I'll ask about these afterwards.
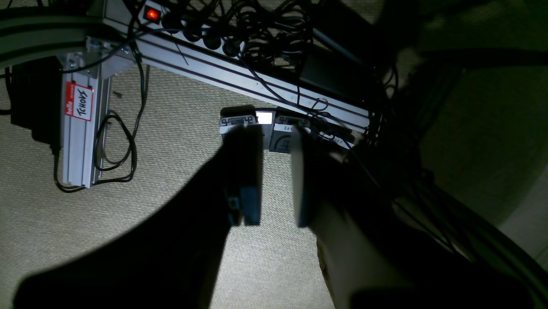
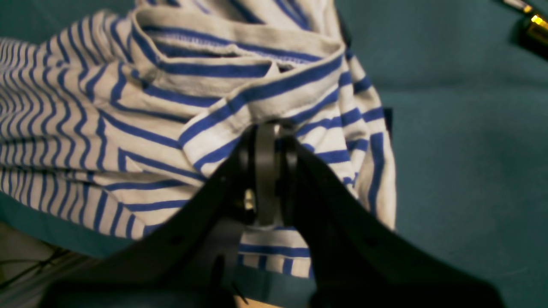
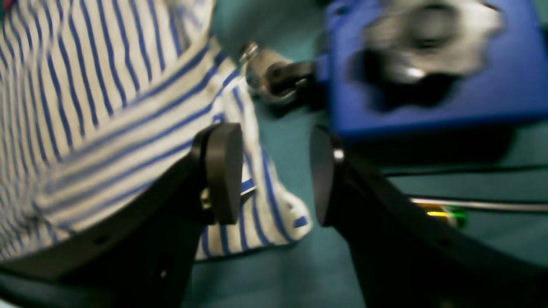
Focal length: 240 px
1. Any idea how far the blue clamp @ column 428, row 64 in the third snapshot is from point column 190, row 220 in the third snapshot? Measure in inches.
5.1 inches
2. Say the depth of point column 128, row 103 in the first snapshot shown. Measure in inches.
21.5 inches
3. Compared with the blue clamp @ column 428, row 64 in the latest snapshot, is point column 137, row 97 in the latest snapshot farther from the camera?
yes
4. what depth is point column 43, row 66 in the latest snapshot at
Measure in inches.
9.5 inches
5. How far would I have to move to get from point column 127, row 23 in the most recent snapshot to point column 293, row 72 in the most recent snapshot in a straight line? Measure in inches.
7.1 inches
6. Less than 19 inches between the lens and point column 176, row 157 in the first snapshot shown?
no
